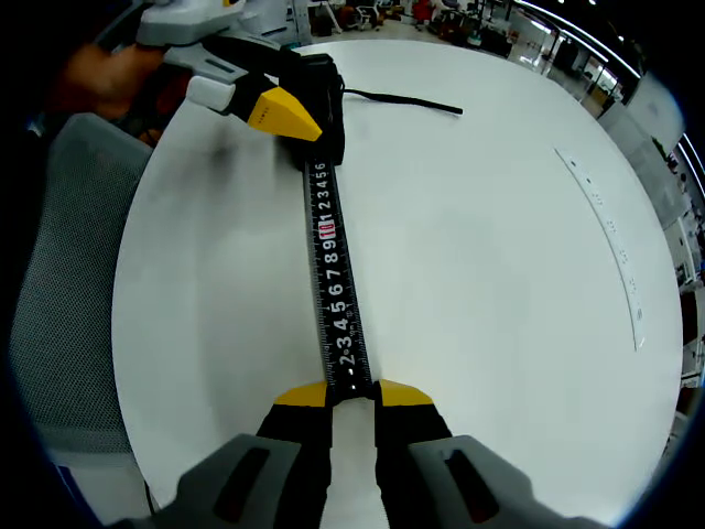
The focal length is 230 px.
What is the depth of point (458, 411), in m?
0.117
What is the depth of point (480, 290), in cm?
14.2
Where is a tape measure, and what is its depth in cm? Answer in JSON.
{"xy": [344, 352], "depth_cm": 11.5}
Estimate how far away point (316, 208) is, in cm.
14.5
